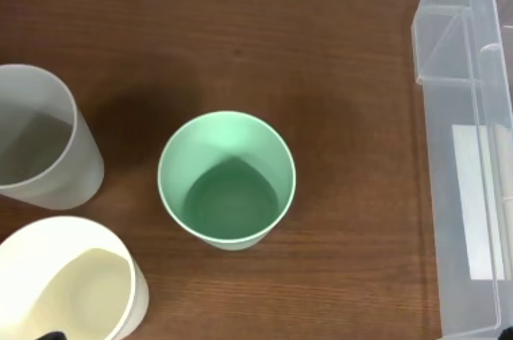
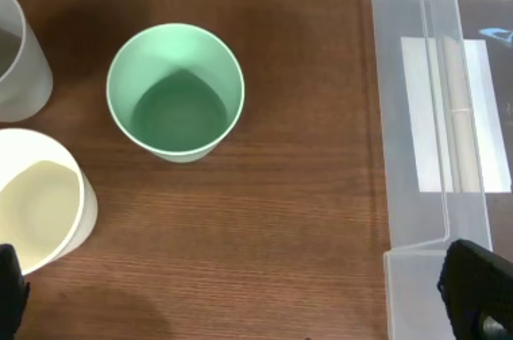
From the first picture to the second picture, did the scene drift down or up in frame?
up
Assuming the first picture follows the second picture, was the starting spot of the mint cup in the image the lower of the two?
no
